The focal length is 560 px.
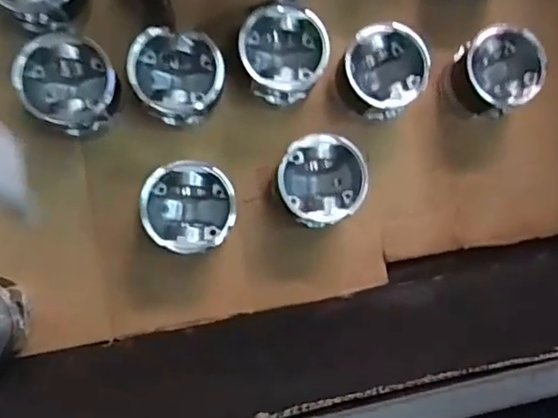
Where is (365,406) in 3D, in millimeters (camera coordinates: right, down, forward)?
(48, 111, 312)

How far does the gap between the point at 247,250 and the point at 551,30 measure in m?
0.570

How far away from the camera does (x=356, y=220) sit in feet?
2.539

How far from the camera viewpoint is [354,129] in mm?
801

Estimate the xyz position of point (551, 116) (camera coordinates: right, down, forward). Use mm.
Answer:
(397, -134, 808)

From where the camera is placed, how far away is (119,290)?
764mm

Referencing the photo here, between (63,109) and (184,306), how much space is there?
29.9 centimetres

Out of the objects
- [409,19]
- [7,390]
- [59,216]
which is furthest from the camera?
[409,19]

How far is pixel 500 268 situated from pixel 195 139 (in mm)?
478

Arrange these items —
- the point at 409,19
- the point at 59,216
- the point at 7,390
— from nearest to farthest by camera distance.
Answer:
the point at 7,390 → the point at 59,216 → the point at 409,19

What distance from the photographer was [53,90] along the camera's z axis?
714 mm

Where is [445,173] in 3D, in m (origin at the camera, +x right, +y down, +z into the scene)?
(0.247, -0.053, 0.825)

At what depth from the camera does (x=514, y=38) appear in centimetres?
78.1

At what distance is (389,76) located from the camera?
77.3cm

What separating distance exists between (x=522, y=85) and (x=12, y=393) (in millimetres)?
766

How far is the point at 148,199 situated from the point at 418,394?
44.8 cm

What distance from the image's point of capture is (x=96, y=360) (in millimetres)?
715

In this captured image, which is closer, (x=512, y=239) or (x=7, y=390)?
(x=7, y=390)

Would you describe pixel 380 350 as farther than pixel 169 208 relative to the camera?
Yes

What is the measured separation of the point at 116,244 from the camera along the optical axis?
30.33 inches

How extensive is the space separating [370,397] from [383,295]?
0.537 metres

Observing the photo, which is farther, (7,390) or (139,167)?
(139,167)

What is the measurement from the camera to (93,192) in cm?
76.4
